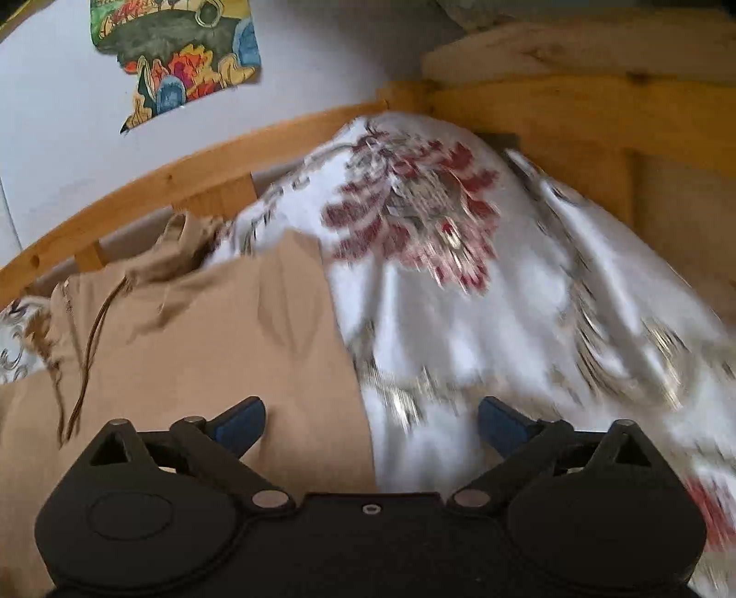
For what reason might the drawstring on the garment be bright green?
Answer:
The drawstring is not bright green; it is brown.
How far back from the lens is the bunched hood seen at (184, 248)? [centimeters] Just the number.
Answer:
29.3
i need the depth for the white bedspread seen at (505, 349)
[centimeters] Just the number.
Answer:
18.3
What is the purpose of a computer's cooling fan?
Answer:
A cooling fan moves air through the computer to carry heat away from its components.
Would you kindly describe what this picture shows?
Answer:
A black gripper with two blue-tipped fingers is positioned before a tan garment lying on shiny, floral-patterned fabric, with a wooden frame and a pale wall behind.
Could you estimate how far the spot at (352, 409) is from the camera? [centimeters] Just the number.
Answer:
16.2
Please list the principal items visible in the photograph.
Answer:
Garment, patterned fabric, wooden frame, wall, colourful picture, gripper
